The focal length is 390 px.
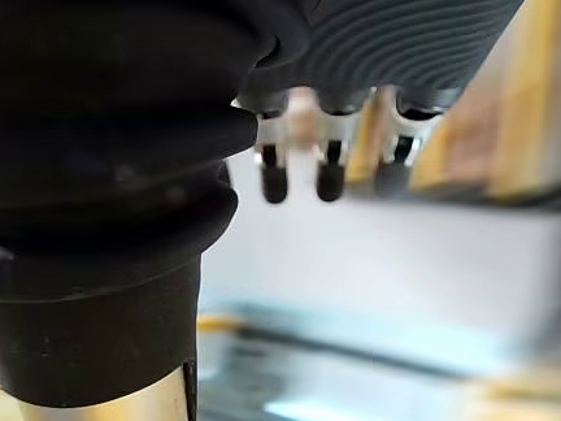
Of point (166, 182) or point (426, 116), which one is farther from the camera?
point (426, 116)

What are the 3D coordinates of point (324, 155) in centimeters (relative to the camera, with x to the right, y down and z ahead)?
(1.9, -2.4, 17.7)

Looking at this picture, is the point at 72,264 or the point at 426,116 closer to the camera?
the point at 72,264

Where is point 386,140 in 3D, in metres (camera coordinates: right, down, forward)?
(0.040, -0.026, 0.150)

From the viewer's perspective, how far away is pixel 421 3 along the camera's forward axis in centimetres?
7.0

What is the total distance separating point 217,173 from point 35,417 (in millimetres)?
59

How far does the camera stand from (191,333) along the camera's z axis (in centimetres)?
8.1

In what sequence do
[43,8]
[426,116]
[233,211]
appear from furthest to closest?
[426,116] > [233,211] > [43,8]

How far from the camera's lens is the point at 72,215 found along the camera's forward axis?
5.4 centimetres

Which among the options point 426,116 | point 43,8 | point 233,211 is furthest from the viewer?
point 426,116

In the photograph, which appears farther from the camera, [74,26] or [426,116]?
[426,116]

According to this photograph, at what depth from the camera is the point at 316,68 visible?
0.305 ft

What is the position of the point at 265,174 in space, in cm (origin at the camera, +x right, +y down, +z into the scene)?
(-0.7, -1.6, 18.3)

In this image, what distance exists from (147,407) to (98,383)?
0.011 meters

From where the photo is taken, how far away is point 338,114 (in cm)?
13.4

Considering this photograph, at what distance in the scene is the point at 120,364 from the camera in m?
0.069

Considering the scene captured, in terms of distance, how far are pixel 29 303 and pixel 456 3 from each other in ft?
0.284

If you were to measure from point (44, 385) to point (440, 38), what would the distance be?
98 mm

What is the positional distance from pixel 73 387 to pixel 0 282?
0.025 metres

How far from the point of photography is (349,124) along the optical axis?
0.148 metres

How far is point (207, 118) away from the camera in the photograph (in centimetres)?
5.8

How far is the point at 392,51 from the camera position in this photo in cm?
8.3
